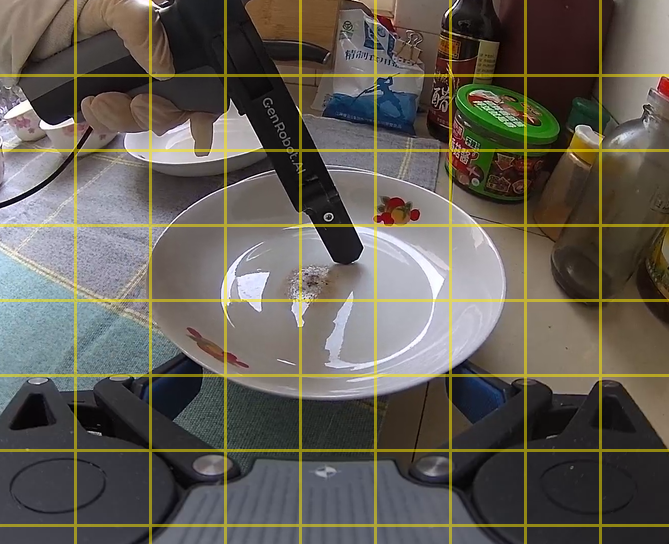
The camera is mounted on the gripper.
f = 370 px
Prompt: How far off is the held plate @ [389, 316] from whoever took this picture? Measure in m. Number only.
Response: 0.161

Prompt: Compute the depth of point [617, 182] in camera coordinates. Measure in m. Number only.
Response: 0.190

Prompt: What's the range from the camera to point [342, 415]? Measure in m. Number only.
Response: 0.187

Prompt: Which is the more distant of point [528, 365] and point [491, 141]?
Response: point [491, 141]

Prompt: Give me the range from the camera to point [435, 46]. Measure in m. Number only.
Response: 0.441

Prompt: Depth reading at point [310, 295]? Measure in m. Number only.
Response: 0.166

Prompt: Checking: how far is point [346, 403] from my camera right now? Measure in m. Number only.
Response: 0.191

